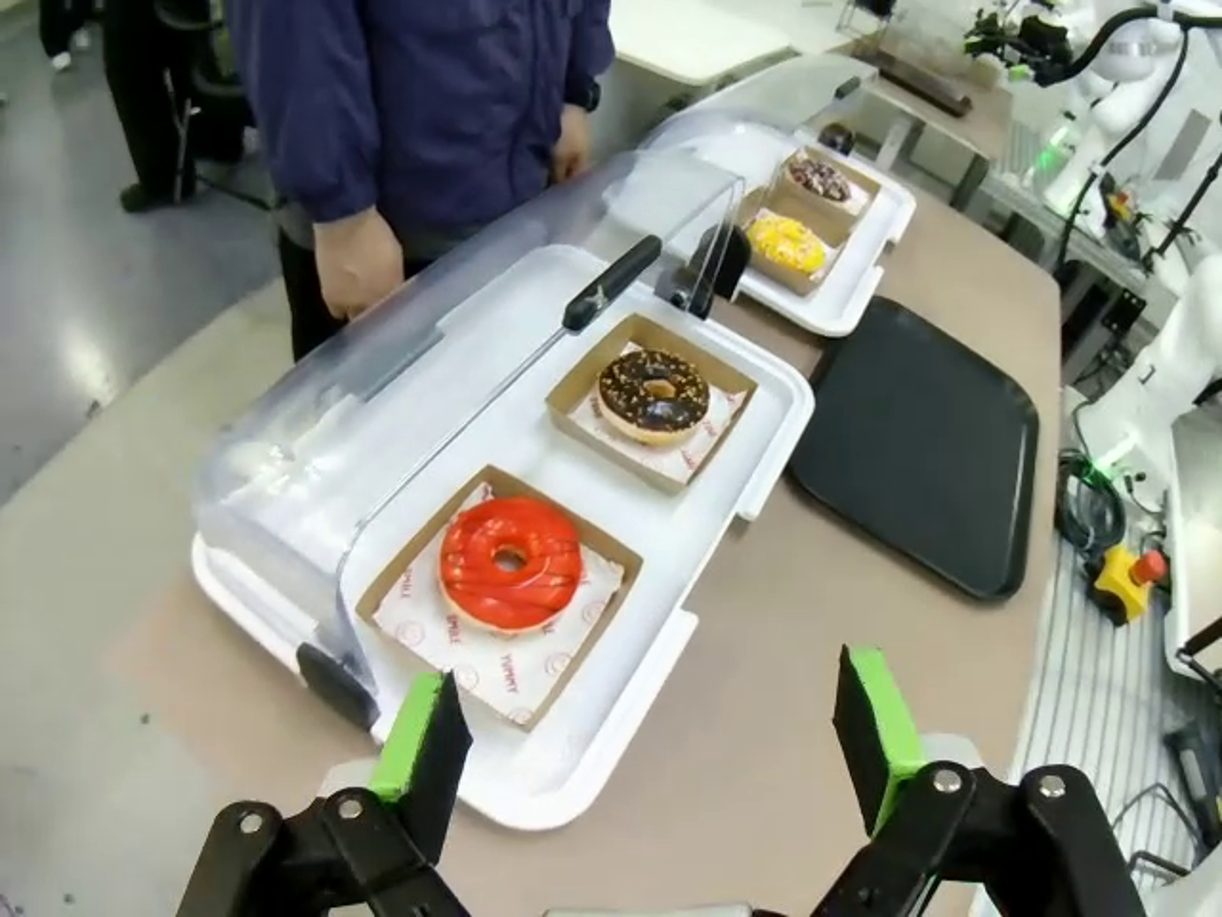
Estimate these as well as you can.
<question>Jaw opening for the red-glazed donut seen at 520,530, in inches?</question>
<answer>approx. 3.6 inches</answer>
